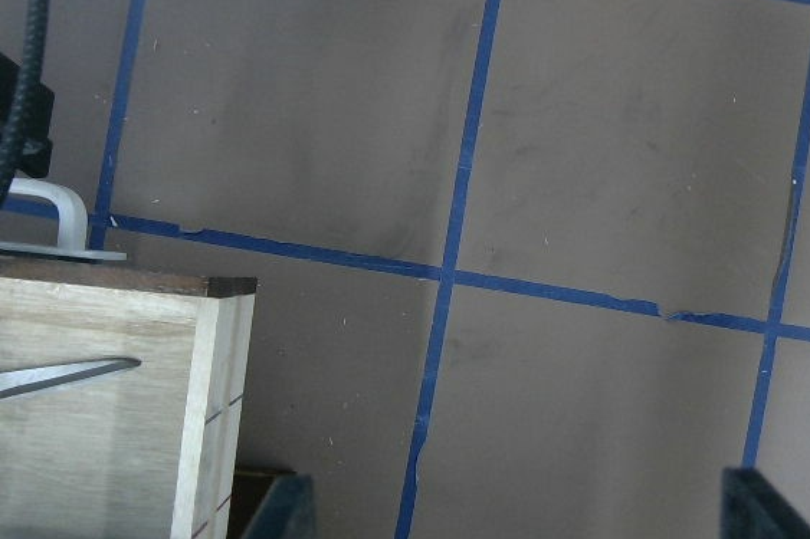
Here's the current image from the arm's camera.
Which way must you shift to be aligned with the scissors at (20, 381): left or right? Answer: Left.
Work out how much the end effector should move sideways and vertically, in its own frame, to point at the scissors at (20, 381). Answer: Left by 246 millimeters / down by 35 millimeters.
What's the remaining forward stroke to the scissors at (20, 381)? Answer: Approx. 184 millimeters.
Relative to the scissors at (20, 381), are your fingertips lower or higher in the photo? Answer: Lower.
